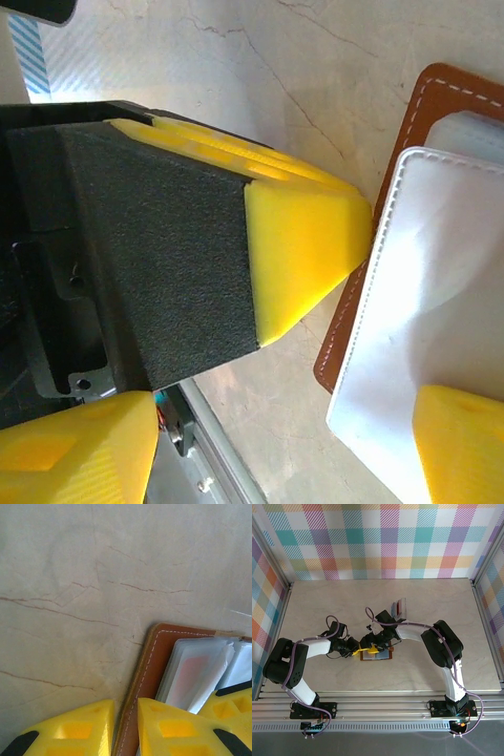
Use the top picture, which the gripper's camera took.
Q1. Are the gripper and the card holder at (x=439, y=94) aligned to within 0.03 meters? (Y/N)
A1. N

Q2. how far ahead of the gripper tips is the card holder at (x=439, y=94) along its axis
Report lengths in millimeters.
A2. I'd say 22 millimeters.

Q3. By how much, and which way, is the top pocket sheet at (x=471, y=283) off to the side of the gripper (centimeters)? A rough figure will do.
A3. Looks like 3 centimeters to the right.

